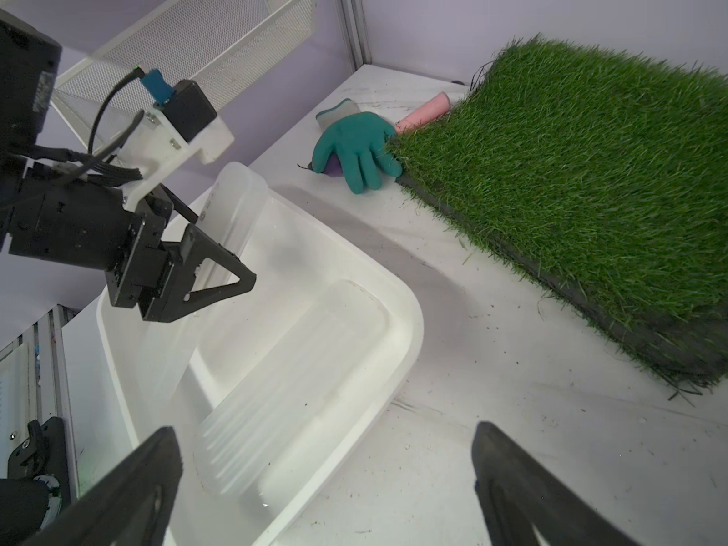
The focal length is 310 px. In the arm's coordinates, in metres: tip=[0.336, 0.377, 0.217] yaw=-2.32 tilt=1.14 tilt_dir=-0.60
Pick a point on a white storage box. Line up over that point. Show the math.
White storage box: at (410, 302)
Spot straight below the gripper: (397, 488)
Error right in the image ≈ 0.035 m
Error up in the image ≈ 0.109 m
Image right, in the arm's axes = (cos(yaw), sin(yaw)) = (cos(-2.32), sin(-2.32)) = (-0.681, -0.732)
Image up, in the arm's axes = (-sin(yaw), cos(yaw)) = (0.732, -0.681)
Move = error right · image right + error up · image up = 0.035 · (-0.681, -0.732) + 0.109 · (0.732, -0.681) = (0.056, -0.100) m
New position = tip + move = (0.336, 0.377) + (0.056, -0.100) = (0.392, 0.277) m
Length of the move = √(0.056² + (-0.100)²) = 0.115 m
Already lined up (within 0.02 m)? 0.115 ≥ 0.02, so no
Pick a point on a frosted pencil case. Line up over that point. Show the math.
Frosted pencil case: at (237, 208)
Spot straight below the gripper: (397, 488)
Error right in the image ≈ -0.089 m
Error up in the image ≈ 0.172 m
Image right, in the arm's axes = (cos(yaw), sin(yaw)) = (cos(-2.32), sin(-2.32)) = (-0.681, -0.732)
Image up, in the arm's axes = (-sin(yaw), cos(yaw)) = (0.732, -0.681)
Move = error right · image right + error up · image up = -0.089 · (-0.681, -0.732) + 0.172 · (0.732, -0.681) = (0.187, -0.052) m
New position = tip + move = (0.336, 0.377) + (0.187, -0.052) = (0.523, 0.325) m
Length of the move = √(0.187² + (-0.052)²) = 0.194 m
Already lined up (within 0.02 m)? 0.194 ≥ 0.02, so no
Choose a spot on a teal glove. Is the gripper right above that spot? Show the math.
Teal glove: at (355, 142)
Spot straight below the gripper: (397, 488)
Error right in the image ≈ -0.001 m
Error up in the image ≈ 0.388 m
Image right, in the arm's axes = (cos(yaw), sin(yaw)) = (cos(-2.32), sin(-2.32)) = (-0.681, -0.732)
Image up, in the arm's axes = (-sin(yaw), cos(yaw)) = (0.732, -0.681)
Move = error right · image right + error up · image up = -0.001 · (-0.681, -0.732) + 0.388 · (0.732, -0.681) = (0.285, -0.263) m
New position = tip + move = (0.336, 0.377) + (0.285, -0.263) = (0.621, 0.114) m
Length of the move = √(0.285² + (-0.263)²) = 0.388 m
Lined up (within 0.02 m)? 0.388 ≥ 0.02, so no
